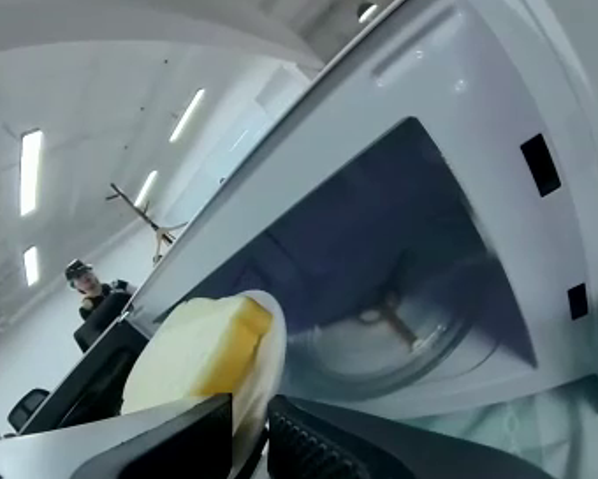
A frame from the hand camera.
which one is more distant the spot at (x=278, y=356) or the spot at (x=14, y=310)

spot at (x=14, y=310)

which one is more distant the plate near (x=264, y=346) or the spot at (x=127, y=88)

spot at (x=127, y=88)

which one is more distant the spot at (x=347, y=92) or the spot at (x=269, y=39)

spot at (x=269, y=39)

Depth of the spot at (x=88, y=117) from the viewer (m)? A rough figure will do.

2.7

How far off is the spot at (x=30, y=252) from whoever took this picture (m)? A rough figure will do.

2.9

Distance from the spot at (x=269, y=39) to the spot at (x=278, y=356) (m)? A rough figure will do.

3.9

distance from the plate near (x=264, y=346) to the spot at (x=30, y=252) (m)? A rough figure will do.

5.0

